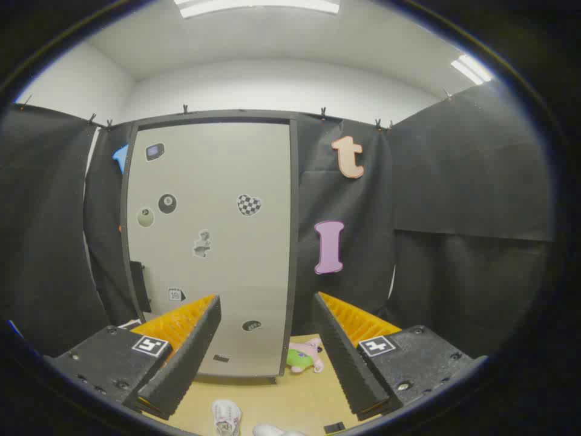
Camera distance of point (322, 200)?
38.9 inches

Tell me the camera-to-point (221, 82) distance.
35.0 inches

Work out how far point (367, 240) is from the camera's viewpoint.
41.0 inches

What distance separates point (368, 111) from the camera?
41.7 inches

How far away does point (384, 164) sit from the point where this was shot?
41.6 inches

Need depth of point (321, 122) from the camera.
39.2 inches

